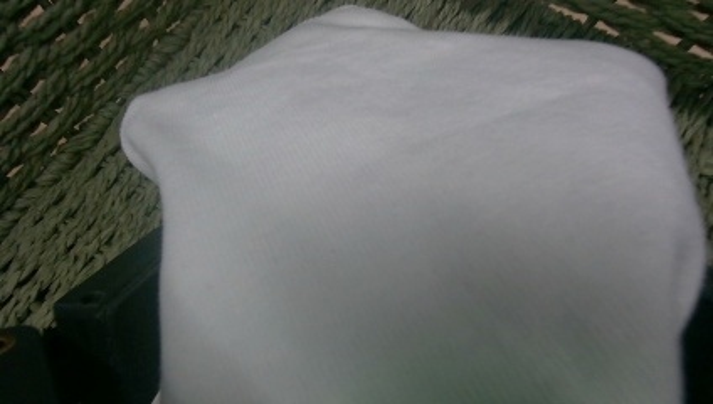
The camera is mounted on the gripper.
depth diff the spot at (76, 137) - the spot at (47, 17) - 24 millimeters
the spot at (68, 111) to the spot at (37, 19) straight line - 29 millimeters
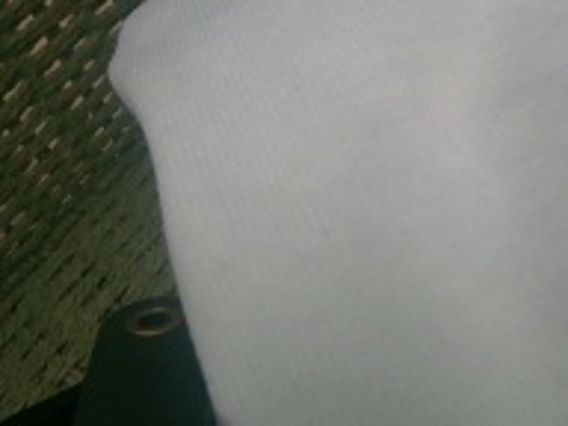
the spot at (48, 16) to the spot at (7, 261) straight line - 94 millimeters
